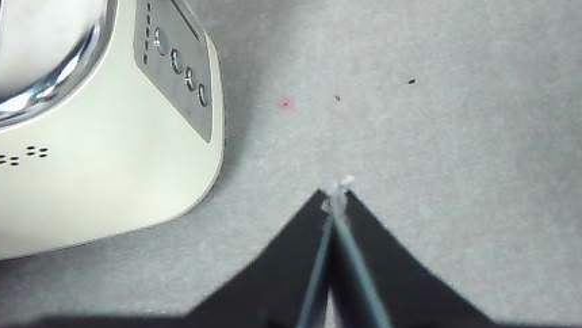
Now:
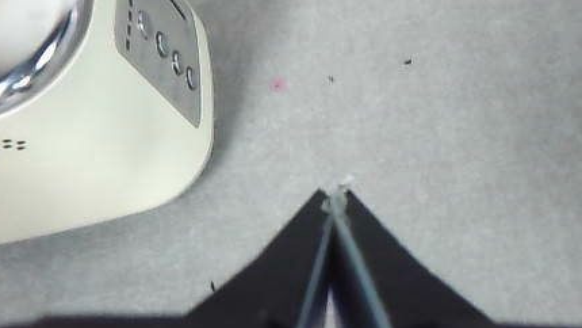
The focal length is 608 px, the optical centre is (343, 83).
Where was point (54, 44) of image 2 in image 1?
[77, 56]
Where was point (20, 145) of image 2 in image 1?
[43, 153]
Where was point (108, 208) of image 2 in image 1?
[122, 220]
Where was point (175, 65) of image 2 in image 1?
[188, 81]
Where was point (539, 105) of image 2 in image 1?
[539, 122]
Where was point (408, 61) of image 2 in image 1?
[411, 81]
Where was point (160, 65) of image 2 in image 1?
[174, 81]
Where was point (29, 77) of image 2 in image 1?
[52, 87]
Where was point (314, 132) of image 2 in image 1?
[321, 148]
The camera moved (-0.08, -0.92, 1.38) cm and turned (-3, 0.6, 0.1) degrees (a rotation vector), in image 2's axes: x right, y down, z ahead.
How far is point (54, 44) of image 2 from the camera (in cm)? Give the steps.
Match in image 1: (77, 56)
Lens distortion: small
Corrected for the turn = (77, 56) rotated by (3, -0.6, -0.1) degrees = (68, 24)
Parallax in y = 24 - 44 = -20 px
Pixels from centre = 24 - 83 = -59 px
Depth = (focal length * move down - pixels from centre * move ahead) / parallax = (608 * (-0.92) - (-59) * 1.38) / (-20) = (-559.36 - (-81.42)) / (-20) = -477.94 / (-20) = 23.9 cm
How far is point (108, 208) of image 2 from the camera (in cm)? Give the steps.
Match in image 1: (122, 220)
Lens distortion: small
Corrected for the turn = (122, 220) rotated by (3, -0.6, -0.1) degrees = (117, 188)
Parallax in y = 188 - 208 = -20 px
Pixels from centre = 188 - 83 = 105 px
Depth = (focal length * move down - pixels from centre * move ahead) / parallax = (608 * (-0.92) - 105 * 1.38) / (-20) = (-559.36 - 144.9) / (-20) = -704.26 / (-20) = 35.2 cm
